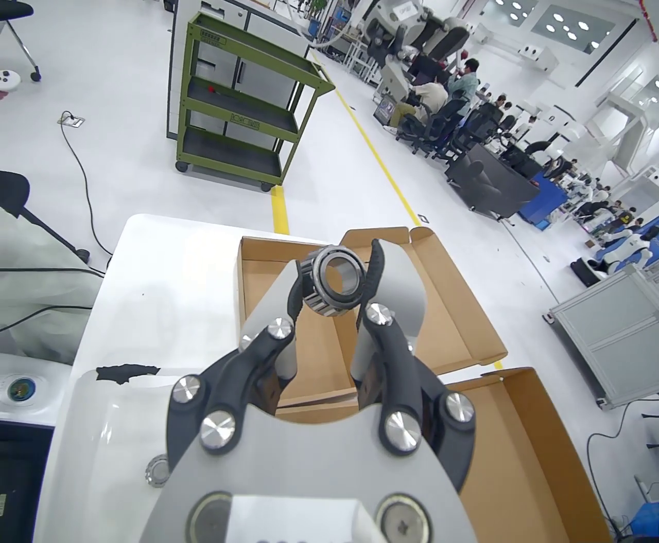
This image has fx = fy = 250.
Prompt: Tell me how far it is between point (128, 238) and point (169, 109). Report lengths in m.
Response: 1.440

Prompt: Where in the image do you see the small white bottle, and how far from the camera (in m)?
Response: not found

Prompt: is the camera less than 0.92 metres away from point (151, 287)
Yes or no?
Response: yes

